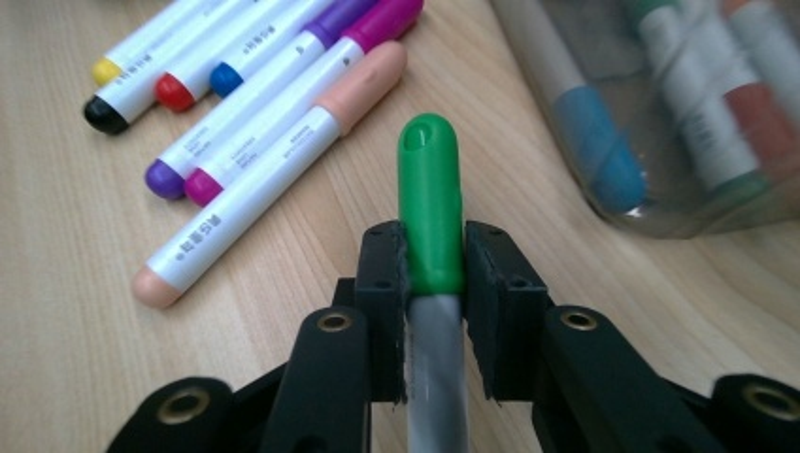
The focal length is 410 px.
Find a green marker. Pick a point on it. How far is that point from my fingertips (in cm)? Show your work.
Where the fingertips would meet: at (431, 258), depth ≈ 11.2 cm
Green marker: at (429, 193), depth ≈ 10.4 cm
Forward = object depth − fingertip depth = 10.4 − 11.2 = -0.8 cm
Right of the fingertips ≈ -0.1 cm
Down from the fingertips ≈ -1.7 cm
Straight-line distance = √(forward² + right² + down²) = √((-0.8)² + (-0.1)² + (-1.7)²) = 1.9 cm
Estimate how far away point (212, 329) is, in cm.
13.3
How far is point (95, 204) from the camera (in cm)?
15.6
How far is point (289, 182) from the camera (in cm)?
14.9
